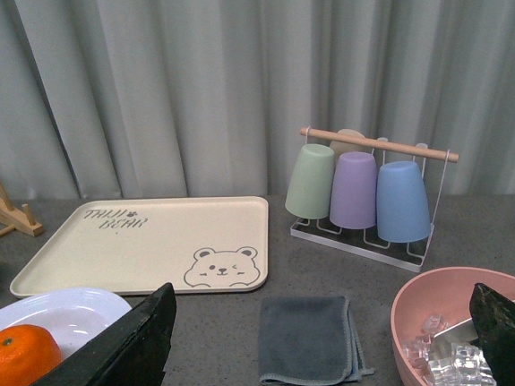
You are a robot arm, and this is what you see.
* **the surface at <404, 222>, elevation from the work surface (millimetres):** 93
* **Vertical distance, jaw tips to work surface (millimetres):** 295
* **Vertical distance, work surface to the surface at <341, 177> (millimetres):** 135
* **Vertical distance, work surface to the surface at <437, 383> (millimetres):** 39
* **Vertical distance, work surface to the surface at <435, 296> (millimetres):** 66
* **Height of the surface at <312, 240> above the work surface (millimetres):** 0
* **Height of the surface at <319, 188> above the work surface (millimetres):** 110
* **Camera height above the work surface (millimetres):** 364
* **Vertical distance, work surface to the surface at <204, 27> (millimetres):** 335
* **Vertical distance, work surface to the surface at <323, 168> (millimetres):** 143
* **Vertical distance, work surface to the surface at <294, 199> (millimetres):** 83
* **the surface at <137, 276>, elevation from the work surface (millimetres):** 0
